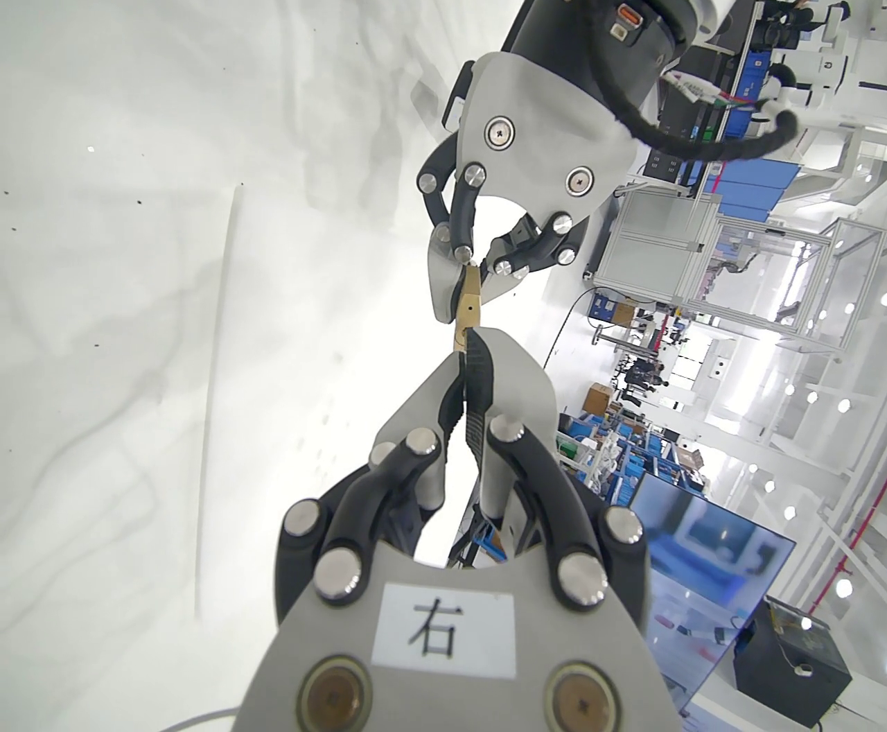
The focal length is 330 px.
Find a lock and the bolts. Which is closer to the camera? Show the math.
Lock: at (470, 301), depth ≈ 15.8 cm
Bolts: at (499, 133), depth ≈ 12.4 cm
Depths: 12.4 < 15.8
Closer: bolts
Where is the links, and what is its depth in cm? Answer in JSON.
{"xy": [463, 203], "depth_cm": 14.0}
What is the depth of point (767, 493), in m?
4.68
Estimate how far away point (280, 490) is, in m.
0.23
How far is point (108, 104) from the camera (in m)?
0.11
